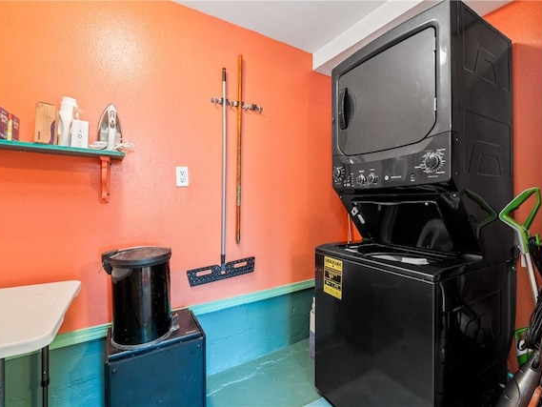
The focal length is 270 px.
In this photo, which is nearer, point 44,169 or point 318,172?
point 44,169

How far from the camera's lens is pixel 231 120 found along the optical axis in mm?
1936

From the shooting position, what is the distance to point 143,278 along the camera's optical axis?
4.23 feet

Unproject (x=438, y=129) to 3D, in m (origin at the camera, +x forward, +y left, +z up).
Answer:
(1.07, -0.69, 0.30)

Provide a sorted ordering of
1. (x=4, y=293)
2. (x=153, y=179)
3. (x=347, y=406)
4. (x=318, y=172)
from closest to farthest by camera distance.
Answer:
1. (x=4, y=293)
2. (x=347, y=406)
3. (x=153, y=179)
4. (x=318, y=172)

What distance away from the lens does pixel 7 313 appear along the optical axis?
98 centimetres

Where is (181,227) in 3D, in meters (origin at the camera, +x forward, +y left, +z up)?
(1.78, 0.59, -0.16)

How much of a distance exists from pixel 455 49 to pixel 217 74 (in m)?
1.42

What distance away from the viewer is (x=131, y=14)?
162 cm

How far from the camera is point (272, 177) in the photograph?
2126 millimetres

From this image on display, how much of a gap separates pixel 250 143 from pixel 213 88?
0.45 m

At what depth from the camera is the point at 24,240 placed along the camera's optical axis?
1402mm

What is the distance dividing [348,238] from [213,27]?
206 cm

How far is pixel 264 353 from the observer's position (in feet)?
6.97

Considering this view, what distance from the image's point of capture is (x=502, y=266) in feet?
4.25

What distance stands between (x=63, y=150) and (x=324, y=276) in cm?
151

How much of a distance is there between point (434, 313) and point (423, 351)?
0.18m

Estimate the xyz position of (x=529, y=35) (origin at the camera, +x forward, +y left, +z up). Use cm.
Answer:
(142, -141, 92)

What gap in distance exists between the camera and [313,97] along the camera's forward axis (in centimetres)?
233

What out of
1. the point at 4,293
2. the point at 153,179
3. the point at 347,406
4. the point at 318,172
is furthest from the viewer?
the point at 318,172

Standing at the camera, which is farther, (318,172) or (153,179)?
(318,172)

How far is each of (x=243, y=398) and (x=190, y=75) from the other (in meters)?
2.10

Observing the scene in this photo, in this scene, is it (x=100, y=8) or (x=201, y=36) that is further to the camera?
(x=201, y=36)
